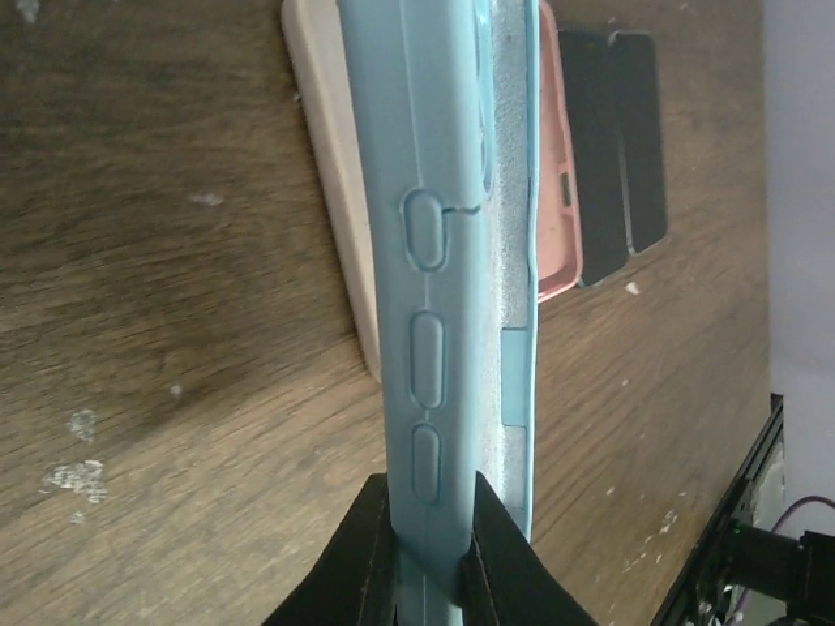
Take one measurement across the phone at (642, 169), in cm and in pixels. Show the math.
Real size ≈ 14.6 cm
Opposite edges: (630, 31), (649, 246)
Size in pixels = √((649 - 630)² + (246 - 31)²) = 216 px
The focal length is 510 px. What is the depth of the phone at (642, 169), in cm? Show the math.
Distance from the camera = focal length · real size / size in pixels = 510 · 14.6 / 216 = 34.5 cm
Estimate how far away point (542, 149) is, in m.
0.276
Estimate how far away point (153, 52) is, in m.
0.145
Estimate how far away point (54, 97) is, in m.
0.130
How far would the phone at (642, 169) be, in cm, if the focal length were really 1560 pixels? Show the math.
Distance from the camera = focal length · real size / size in pixels = 1560 · 14.6 / 216 = 105.4 cm
